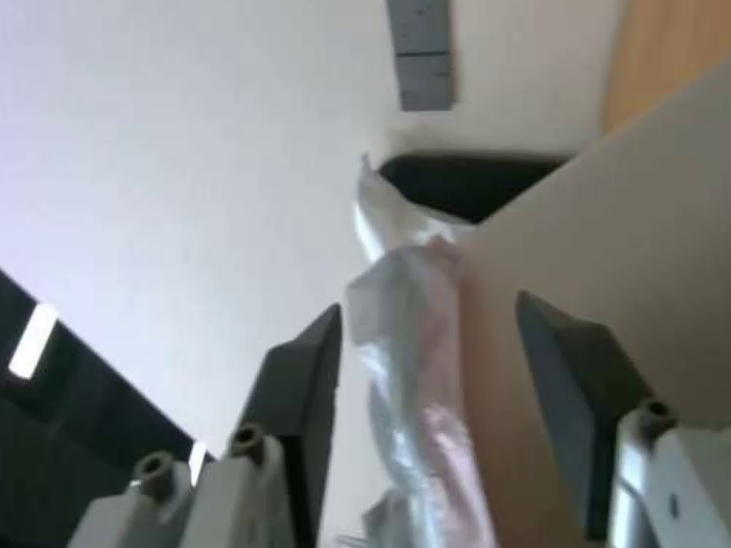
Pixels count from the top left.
Query: Which is further into the scene, point (257, 202) or point (495, 119)? Tell me briefly.
Result: Point (257, 202), by depth.
Query: Which is further into the scene, point (627, 5) or point (45, 214)? Tell me briefly.
Result: Point (45, 214), by depth.
Query: Which is further into the scene, point (242, 311) or point (470, 146)? Tell me briefly.
Result: Point (242, 311), by depth.
Query: If I'm looking through this camera, how far away is point (227, 403)? Tell me briefly.
Result: Looks like 1.973 meters.
Query: How far are point (257, 202) and point (242, 311) from each other? Answer in a sentence.
Result: My estimate is 0.433 meters.
Query: What distance is there between point (470, 146) and point (627, 5)? Tell me briefly.
Result: About 0.303 meters.
